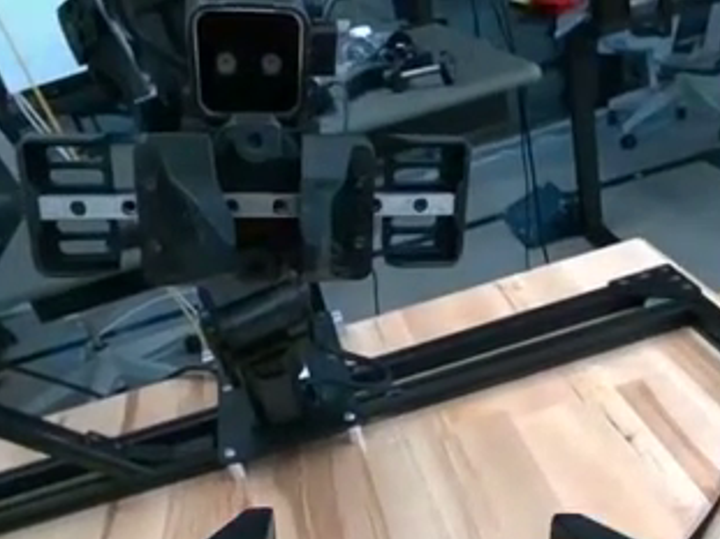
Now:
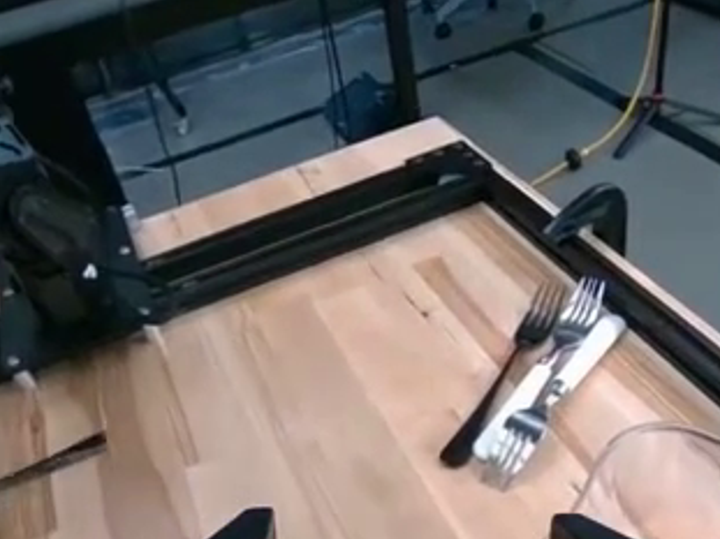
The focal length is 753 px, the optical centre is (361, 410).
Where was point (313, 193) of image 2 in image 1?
[514, 309]
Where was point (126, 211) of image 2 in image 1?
[335, 317]
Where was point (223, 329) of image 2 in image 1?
[423, 437]
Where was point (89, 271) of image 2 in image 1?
[303, 374]
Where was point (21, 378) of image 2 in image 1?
[234, 468]
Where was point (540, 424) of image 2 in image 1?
out of view
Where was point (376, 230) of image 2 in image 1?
[577, 349]
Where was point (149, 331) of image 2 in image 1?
[352, 434]
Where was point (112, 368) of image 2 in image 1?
[316, 467]
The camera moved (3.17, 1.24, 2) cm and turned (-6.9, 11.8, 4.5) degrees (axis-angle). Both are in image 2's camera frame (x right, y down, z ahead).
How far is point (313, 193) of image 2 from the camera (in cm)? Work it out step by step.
In image 1: (514, 309)
Lens distortion: small
Without the rotation = (514, 309) rotated by (6.9, -11.8, -4.5) degrees = (347, 212)
Shift in x = 347 − 313 = 34 px
Pixels from centre = 347 − 361 = -14 px
Depth = (focal length × move right − pixels from centre × move ahead) / shift = (753 × 3.17 − (-14) × 2) / 34 = (2387.01 − (-28)) / 34 = 2415.01 / 34 = 71.0 cm
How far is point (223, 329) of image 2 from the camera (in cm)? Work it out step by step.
In image 1: (423, 437)
Lens distortion: small
Without the rotation = (423, 437) rotated by (6.9, -11.8, -4.5) degrees = (266, 347)
Shift in x = 266 − 223 = 43 px
Pixels from centre = 266 − 361 = -95 px
Depth = (focal length × move right − pixels from centre × move ahead) / shift = (753 × 3.17 − (-95) × 2) / 43 = (2387.01 − (-190)) / 43 = 2577.01 / 43 = 59.9 cm
